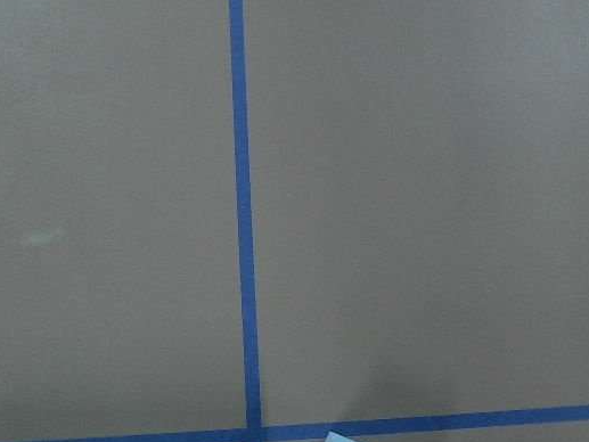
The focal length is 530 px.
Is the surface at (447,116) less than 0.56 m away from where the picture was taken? Yep.
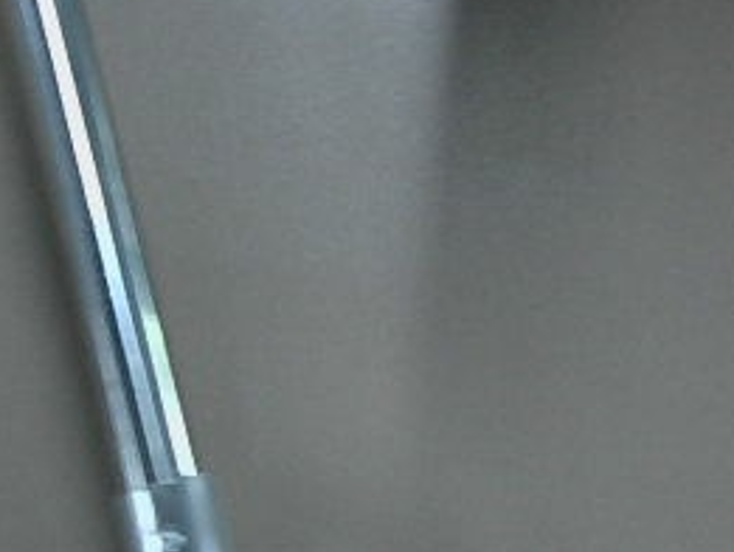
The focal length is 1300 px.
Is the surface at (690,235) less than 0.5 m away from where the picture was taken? Yep.
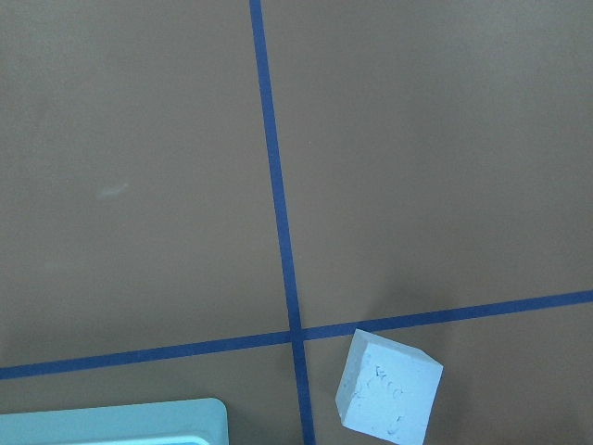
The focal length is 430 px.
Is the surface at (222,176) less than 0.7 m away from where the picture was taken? Yep.
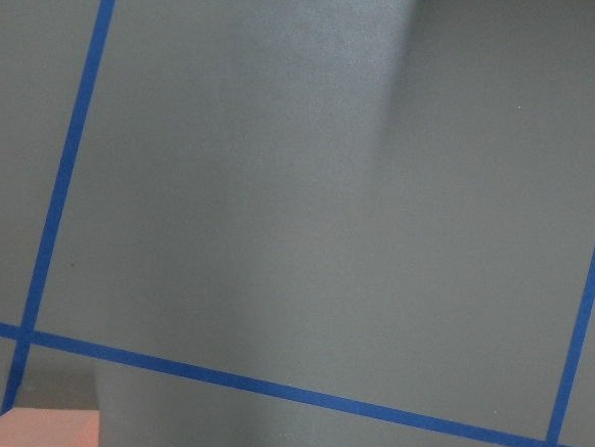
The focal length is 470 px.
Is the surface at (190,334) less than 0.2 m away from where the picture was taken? Nope.
